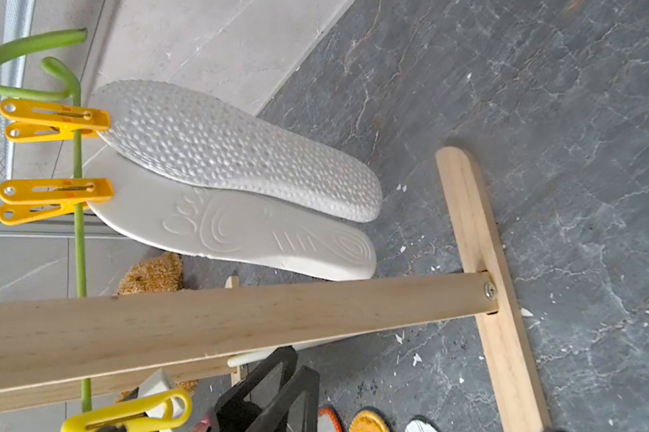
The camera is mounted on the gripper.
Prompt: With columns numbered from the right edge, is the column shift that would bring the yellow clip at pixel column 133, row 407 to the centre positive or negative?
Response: negative

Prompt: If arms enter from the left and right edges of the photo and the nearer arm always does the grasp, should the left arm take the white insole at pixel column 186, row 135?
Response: yes

